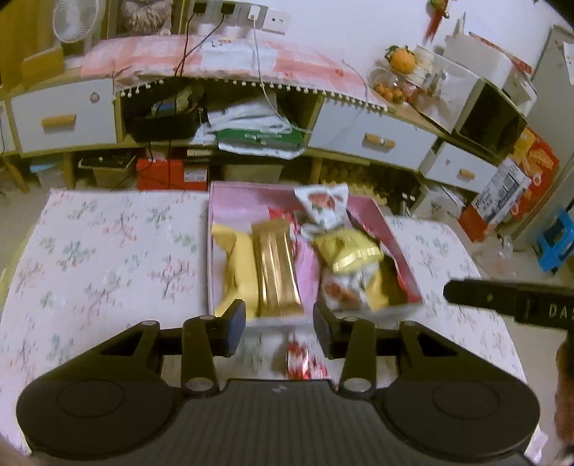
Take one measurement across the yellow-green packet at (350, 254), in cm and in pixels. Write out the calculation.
Actual size ≈ 5.2 cm
Edges: (338, 228), (358, 271)
Apparent size = √((358 − 338)² + (271 − 228)²) = 47 px
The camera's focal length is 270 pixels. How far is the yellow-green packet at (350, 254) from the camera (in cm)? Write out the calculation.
Depth = focal length × actual size ÷ apparent size = 270 × 5.2 ÷ 47 = 29.9 cm
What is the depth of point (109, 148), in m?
0.635
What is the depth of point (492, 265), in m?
0.965
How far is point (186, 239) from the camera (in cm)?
31.7
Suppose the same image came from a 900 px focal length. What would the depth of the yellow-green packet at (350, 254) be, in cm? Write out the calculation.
Depth = focal length × actual size ÷ apparent size = 900 × 5.2 ÷ 47 = 99.6 cm
